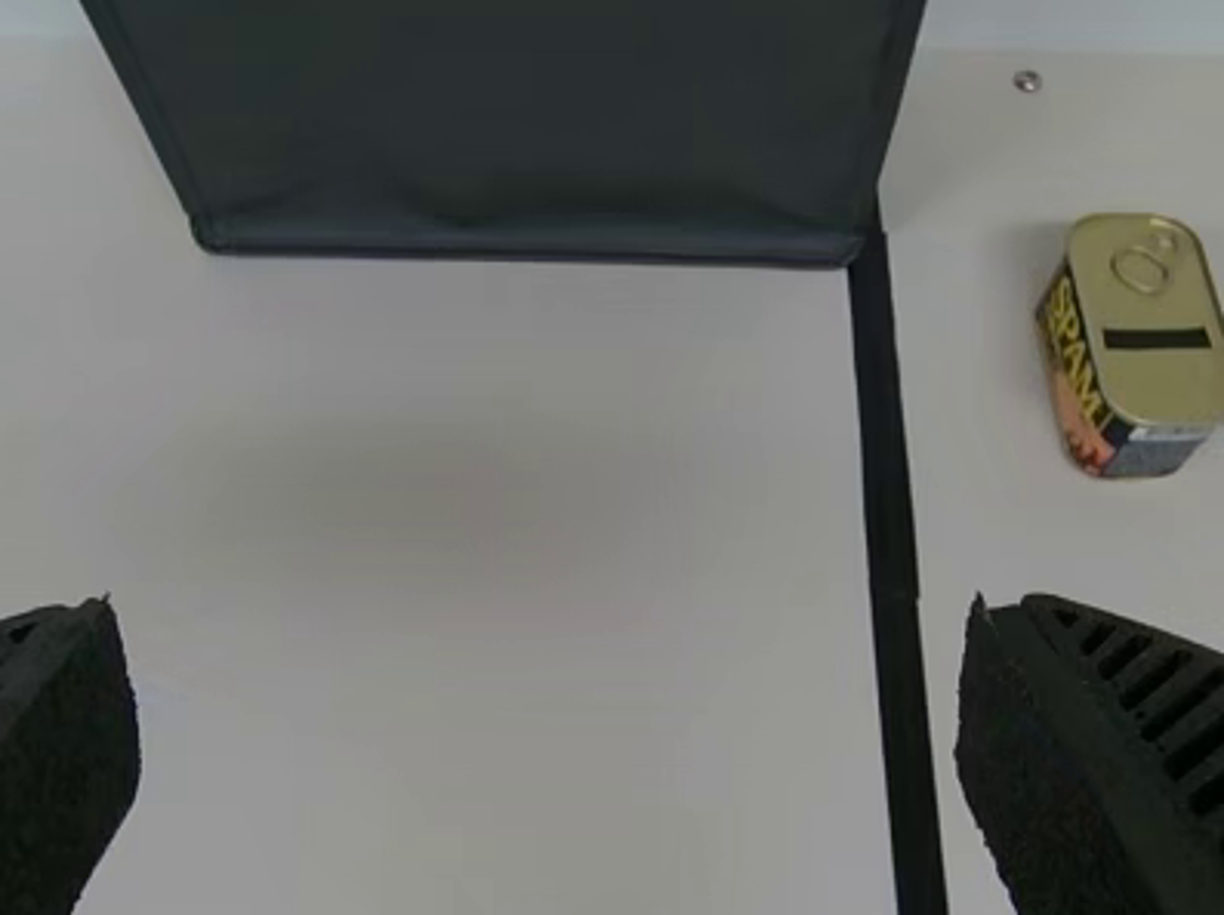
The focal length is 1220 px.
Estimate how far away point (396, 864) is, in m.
0.42
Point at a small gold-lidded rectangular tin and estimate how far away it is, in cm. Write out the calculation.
Pixel: (1142, 365)
Edges: (1100, 218), (1170, 473)
Apparent size = sqrt((1170 - 1100)^2 + (473 - 218)^2) = 264 px
Real size: about 10.7 cm
Distance = focal length * real size / apparent size = 1220 * 10.7 / 264 = 49.4 cm
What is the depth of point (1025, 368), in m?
0.51
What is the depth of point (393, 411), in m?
0.50
